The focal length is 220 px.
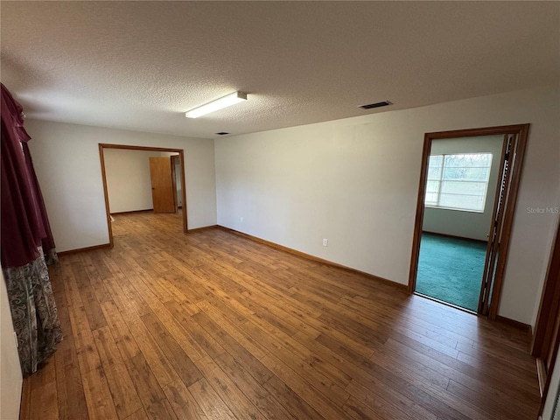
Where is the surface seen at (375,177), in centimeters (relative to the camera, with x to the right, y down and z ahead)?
(132, -45, 305)

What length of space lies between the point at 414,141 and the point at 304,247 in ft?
7.77

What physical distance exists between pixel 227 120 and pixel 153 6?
2.46 m

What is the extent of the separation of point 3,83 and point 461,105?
4345 millimetres

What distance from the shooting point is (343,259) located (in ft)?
11.6

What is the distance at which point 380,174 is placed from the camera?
3012 millimetres

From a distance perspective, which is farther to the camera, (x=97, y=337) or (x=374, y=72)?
(x=97, y=337)

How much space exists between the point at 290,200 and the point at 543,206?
3081mm

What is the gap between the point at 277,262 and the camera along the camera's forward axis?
3.88 m

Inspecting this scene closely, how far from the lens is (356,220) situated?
130 inches

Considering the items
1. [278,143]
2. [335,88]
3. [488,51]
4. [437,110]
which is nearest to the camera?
[488,51]

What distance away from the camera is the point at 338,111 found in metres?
2.87

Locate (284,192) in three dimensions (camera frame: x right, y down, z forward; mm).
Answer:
(92, -345, 4258)

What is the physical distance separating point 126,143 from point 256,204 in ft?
9.40

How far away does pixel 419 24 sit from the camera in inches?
45.3

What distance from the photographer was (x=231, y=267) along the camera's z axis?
3629 mm

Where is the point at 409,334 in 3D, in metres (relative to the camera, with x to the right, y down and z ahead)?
(1.26, 1.21, 2.16)

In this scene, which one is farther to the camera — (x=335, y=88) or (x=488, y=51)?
(x=335, y=88)

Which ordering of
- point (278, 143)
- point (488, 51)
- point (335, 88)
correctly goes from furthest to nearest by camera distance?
point (278, 143), point (335, 88), point (488, 51)

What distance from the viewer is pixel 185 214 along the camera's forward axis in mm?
5465

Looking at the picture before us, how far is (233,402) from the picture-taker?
150 centimetres

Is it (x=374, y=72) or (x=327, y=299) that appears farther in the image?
(x=327, y=299)

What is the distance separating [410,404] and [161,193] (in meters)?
8.19
